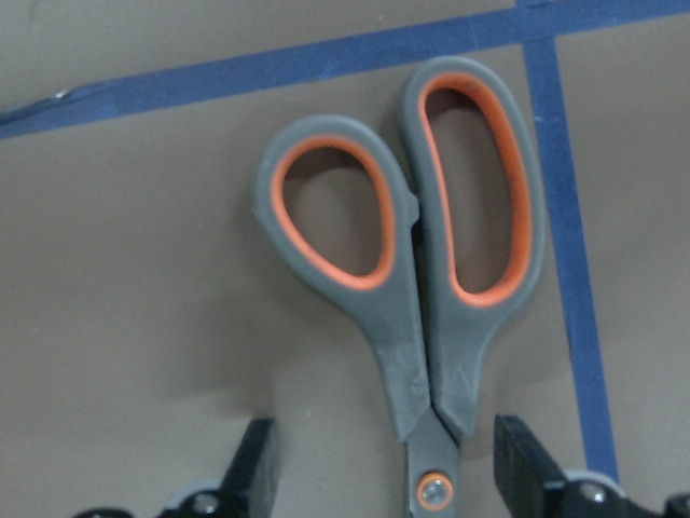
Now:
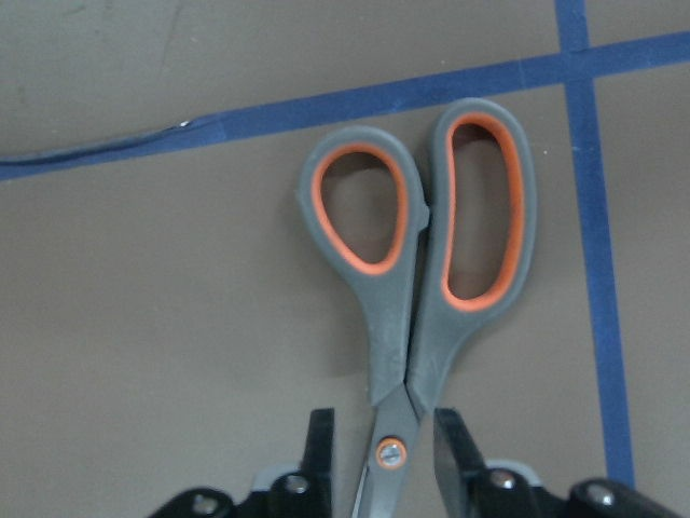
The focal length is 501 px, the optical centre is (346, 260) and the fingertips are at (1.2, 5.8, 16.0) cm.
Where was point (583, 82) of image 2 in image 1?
[543, 42]
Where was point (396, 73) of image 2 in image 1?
[324, 32]
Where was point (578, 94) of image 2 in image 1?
[538, 55]
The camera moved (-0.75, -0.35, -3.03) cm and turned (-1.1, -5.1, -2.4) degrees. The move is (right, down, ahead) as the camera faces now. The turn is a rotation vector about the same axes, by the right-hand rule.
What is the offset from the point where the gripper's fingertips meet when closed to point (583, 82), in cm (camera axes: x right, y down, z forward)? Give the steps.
In image 1: (543, 42)
Lens distortion: small
With the camera's turn undone = (543, 42) rotated by (1.1, 5.1, 2.4) degrees = (608, 31)
Shift in y = 31 − 82 = -51 px
Pixels from centre = 31 − 260 = -229 px
Depth = (focal length × move down − pixels from centre × move ahead) ÷ shift = (501 × (-0.35) − (-229) × (-3.03)) ÷ (-51) = (-175.35 − 693.87) ÷ (-51) = -869.22 ÷ (-51) = 17.0 cm
Right of the camera = (x − centre x) × depth ÷ focal length = (583 − 346) × 17.0 ÷ 501 = 8.0 cm
Down from the camera = (y − centre y) × depth ÷ focal length = (82 − 260) × 17.0 ÷ 501 = -6.0 cm
Offset = (right, down, depth) − fingertips = (8.0, -6.0, 17.0) − (1.2, 5.8, 16.0) = (6.8, -11.8, 1.0) cm
Would the fingertips close on that exact spot? no
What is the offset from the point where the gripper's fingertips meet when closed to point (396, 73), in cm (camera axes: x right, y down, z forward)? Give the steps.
In image 1: (324, 32)
Lens distortion: small
With the camera's turn undone = (324, 32) rotated by (1.1, 5.1, 2.4) degrees = (378, 20)
Shift in y = 20 − 73 = -53 px
Pixels from centre = 20 − 260 = -240 px
Depth = (focal length × move down − pixels from centre × move ahead) ÷ shift = (501 × (-0.35) − (-240) × (-3.03)) ÷ (-53) = (-175.35 − 727.2) ÷ (-53) = -902.55 ÷ (-53) = 17.0 cm
Right of the camera = (x − centre x) × depth ÷ focal length = (396 − 346) × 17.0 ÷ 501 = 1.7 cm
Down from the camera = (y − centre y) × depth ÷ focal length = (73 − 260) × 17.0 ÷ 501 = -6.3 cm
Offset = (right, down, depth) − fingertips = (1.7, -6.3, 17.0) − (1.2, 5.8, 16.0) = (0.5, -12.1, 1.0) cm
Would the fingertips close on that exact spot? no
